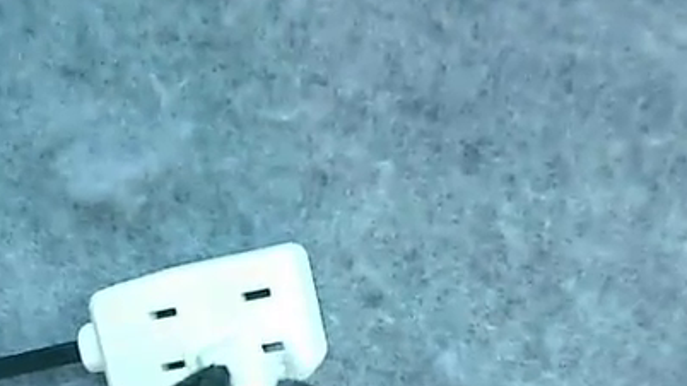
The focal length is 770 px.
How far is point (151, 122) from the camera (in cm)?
18.4
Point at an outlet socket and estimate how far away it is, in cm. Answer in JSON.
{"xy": [204, 315], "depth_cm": 16.8}
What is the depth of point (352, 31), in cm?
17.6
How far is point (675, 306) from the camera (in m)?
0.173
